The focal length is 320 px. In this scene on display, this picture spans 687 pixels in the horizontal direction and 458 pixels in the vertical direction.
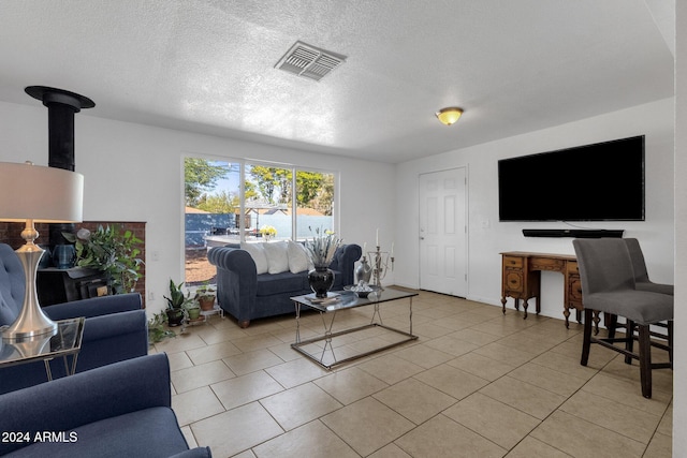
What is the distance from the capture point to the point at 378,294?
9.53 feet

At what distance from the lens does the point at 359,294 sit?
9.61ft

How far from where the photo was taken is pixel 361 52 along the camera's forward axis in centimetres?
211

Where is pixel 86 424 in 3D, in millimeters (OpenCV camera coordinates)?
(-806, 613, 994)

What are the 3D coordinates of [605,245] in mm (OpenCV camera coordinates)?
(2125, 130, 2564)

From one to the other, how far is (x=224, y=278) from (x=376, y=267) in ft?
6.18

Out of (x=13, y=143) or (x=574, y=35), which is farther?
(x=13, y=143)

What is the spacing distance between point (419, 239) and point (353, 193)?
1402 mm

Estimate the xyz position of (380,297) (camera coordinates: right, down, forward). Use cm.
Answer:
(33, 62, 287)

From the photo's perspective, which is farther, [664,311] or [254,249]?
[254,249]

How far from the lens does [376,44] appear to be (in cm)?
203

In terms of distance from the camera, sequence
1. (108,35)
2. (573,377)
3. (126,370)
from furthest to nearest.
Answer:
1. (573,377)
2. (108,35)
3. (126,370)

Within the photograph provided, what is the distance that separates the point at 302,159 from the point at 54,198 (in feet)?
12.2

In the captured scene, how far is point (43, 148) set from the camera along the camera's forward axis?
10.3ft

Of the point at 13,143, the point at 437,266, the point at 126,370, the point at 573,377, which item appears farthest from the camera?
the point at 437,266

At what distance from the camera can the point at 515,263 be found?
12.5 ft

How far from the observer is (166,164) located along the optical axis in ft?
12.5

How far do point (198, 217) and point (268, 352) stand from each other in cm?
219

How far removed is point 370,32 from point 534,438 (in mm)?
2422

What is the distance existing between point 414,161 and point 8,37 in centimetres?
496

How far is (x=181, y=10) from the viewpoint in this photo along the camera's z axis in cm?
171

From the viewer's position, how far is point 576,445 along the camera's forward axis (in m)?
1.58

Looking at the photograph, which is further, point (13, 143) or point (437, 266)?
point (437, 266)
